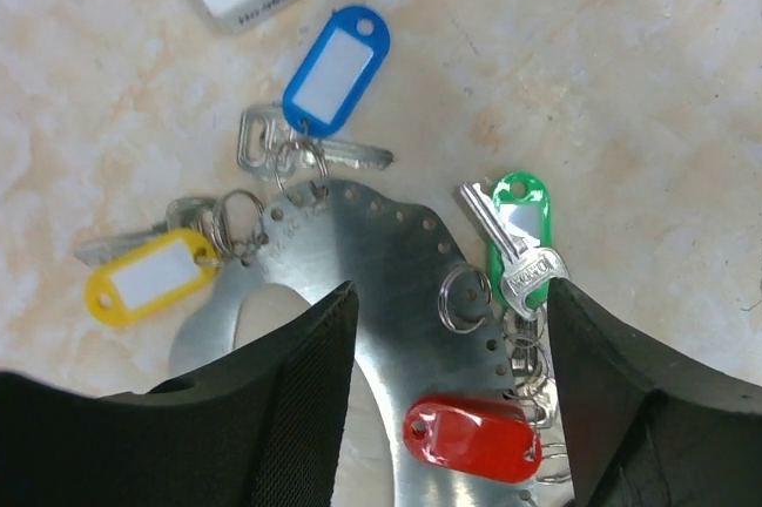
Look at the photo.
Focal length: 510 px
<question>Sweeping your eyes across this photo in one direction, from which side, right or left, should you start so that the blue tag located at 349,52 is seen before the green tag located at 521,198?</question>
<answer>Left</answer>
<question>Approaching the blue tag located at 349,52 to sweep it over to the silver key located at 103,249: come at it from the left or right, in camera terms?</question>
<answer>Right</answer>
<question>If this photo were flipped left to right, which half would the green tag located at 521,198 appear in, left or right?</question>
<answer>Left</answer>
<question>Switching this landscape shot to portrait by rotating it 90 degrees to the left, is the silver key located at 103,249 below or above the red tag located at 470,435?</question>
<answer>Below</answer>
